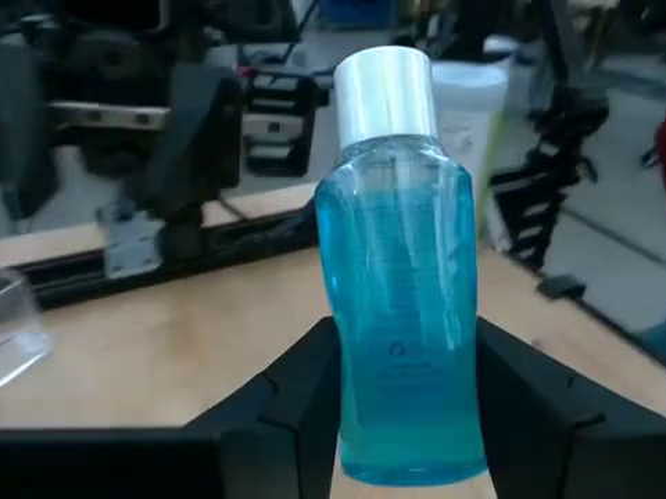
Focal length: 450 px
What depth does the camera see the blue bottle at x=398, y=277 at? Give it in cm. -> 9.1
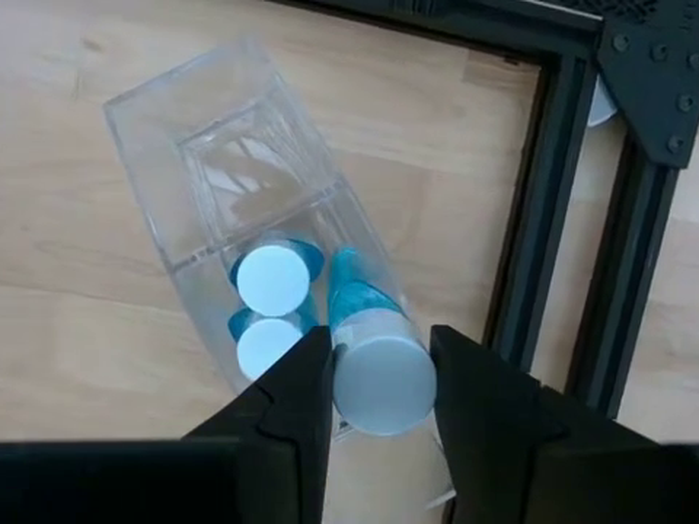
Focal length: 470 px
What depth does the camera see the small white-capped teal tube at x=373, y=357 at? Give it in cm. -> 9.3
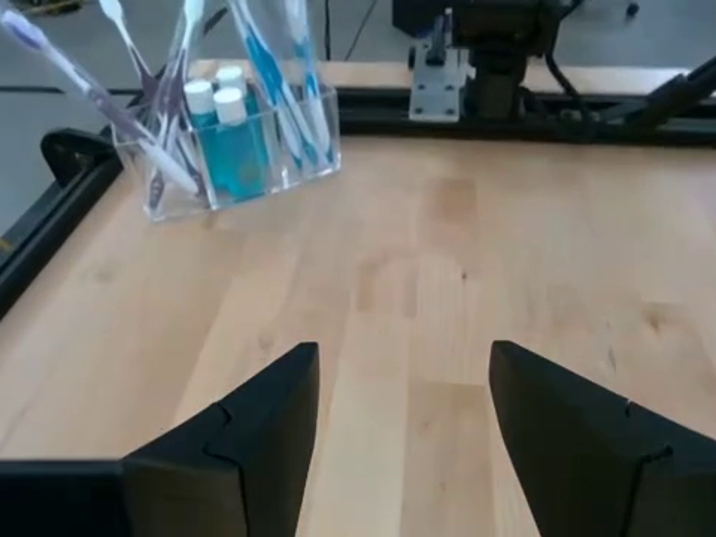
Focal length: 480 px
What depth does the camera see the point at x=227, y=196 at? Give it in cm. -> 42.5
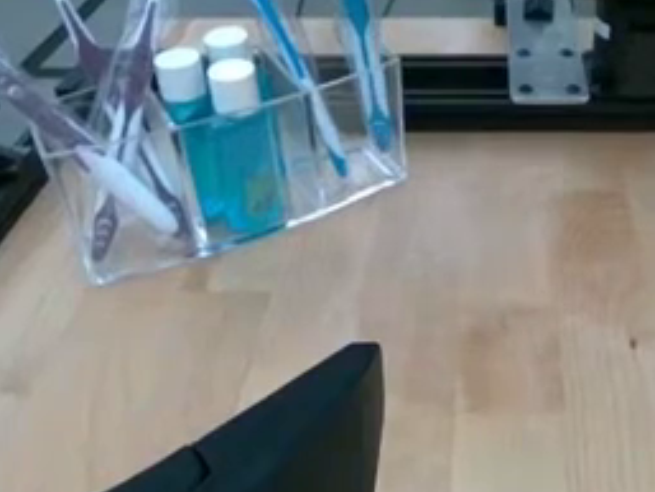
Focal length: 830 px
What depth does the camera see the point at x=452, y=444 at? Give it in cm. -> 33.5
